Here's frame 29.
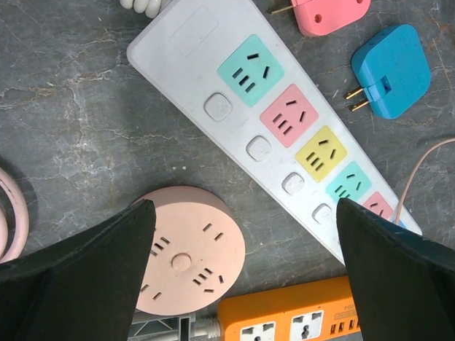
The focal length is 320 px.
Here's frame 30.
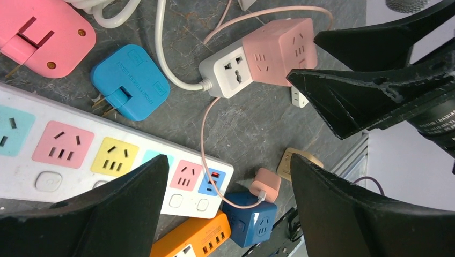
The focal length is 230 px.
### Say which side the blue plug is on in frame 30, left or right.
left

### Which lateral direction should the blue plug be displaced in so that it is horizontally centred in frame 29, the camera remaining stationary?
left

